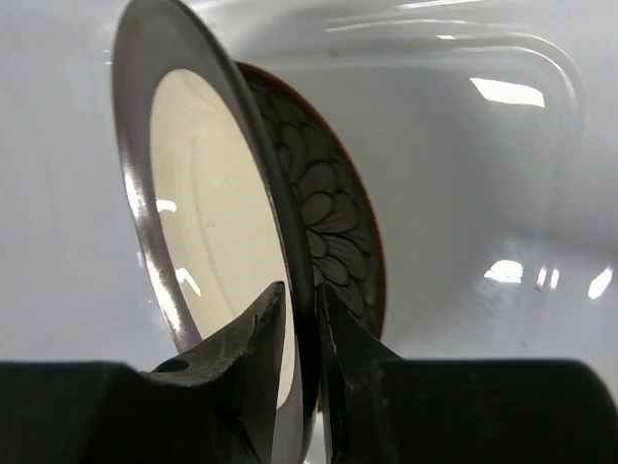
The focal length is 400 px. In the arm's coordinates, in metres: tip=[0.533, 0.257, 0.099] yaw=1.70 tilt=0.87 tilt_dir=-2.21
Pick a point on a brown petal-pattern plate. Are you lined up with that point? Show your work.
Brown petal-pattern plate: at (338, 228)
Going straight down, the gripper lands at: (395, 244)
Error right in the image ~ -0.023 m
Error up in the image ~ 0.008 m
Image right, in the arm's axes = (cos(yaw), sin(yaw)) = (cos(1.70), sin(1.70)) = (-0.129, 0.992)
Image up, in the arm's axes = (-sin(yaw), cos(yaw)) = (-0.992, -0.129)
Move = error right * image right + error up * image up = -0.023 * (-0.129, 0.992) + 0.008 * (-0.992, -0.129) = (-0.005, -0.024) m
Goal = tip + move = (0.533, 0.257) + (-0.005, -0.024) = (0.528, 0.233) m
Length of the move = sqrt((-0.005)**2 + (-0.024)**2) = 0.025 m
Lined up (within 0.02 m)? 0.025 >= 0.02, so no
